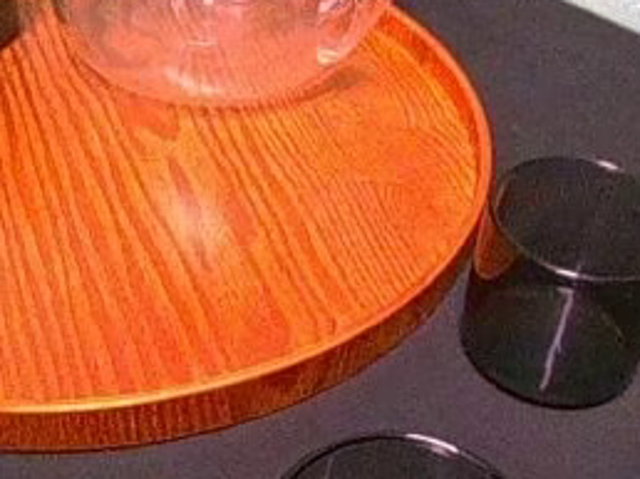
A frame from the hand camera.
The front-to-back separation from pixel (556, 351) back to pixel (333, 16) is 0.108 meters.
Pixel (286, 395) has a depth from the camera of 0.308 meters.
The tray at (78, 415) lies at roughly 0.283 meters from the camera.
